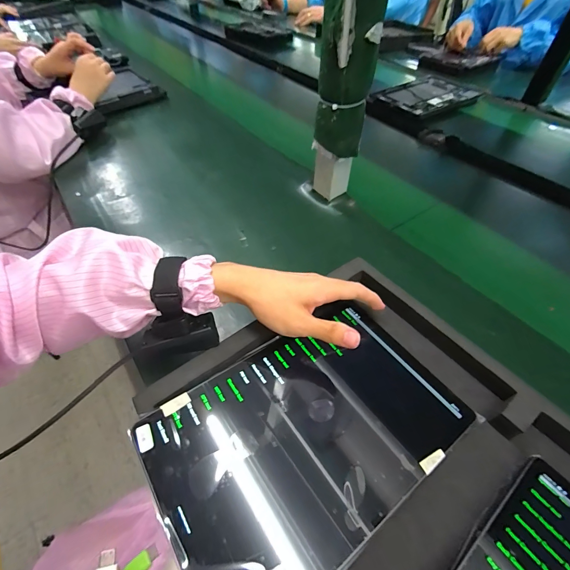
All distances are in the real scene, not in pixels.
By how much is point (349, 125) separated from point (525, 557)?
0.453 meters

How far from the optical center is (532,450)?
26.2cm

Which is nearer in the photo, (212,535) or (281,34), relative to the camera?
(212,535)

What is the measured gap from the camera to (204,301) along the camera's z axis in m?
0.277

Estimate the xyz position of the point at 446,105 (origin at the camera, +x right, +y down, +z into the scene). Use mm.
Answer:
(406, -452, 781)

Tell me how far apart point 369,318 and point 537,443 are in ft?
0.581

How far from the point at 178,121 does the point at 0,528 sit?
115.6 centimetres

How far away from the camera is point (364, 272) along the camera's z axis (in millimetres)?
370

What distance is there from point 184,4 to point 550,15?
174.0cm

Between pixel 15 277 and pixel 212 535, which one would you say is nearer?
pixel 212 535

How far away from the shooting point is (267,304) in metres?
0.275

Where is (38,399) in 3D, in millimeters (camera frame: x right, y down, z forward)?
(-830, 385, 1027)

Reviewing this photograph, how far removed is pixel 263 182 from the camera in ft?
1.846

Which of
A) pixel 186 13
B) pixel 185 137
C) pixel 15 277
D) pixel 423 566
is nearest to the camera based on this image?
pixel 423 566

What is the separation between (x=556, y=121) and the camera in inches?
30.93

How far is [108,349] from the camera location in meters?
1.122

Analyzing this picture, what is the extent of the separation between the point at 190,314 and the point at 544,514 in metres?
0.320

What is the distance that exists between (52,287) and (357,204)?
0.419 meters

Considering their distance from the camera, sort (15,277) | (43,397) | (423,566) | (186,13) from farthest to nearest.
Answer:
(186,13), (43,397), (15,277), (423,566)

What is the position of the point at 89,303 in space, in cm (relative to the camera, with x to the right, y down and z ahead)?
(-16.3, 1.5, 25.6)

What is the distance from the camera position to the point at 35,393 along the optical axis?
103.0cm

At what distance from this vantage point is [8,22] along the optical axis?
3.655 feet

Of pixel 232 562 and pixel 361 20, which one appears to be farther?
pixel 361 20
